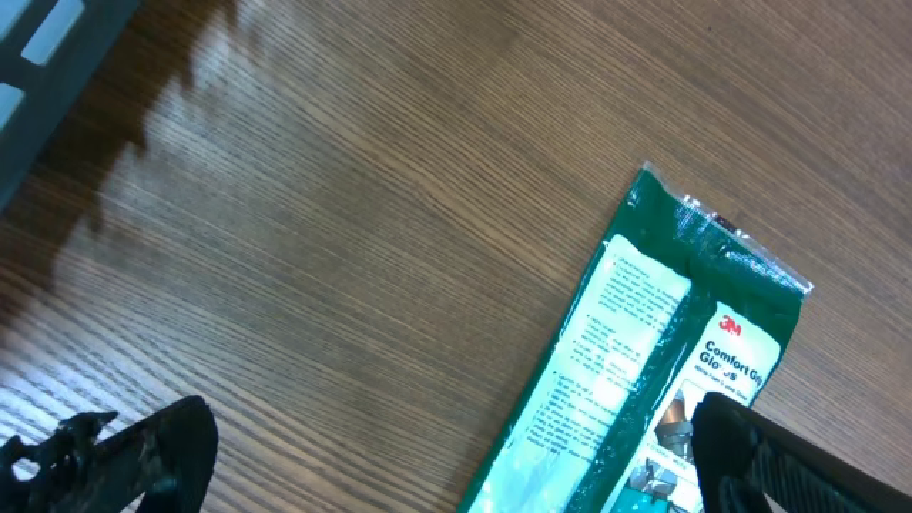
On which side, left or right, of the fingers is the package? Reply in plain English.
For alignment with the package, the direction of travel is right.
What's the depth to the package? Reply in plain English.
Measured from the camera, the package is 10 inches away.
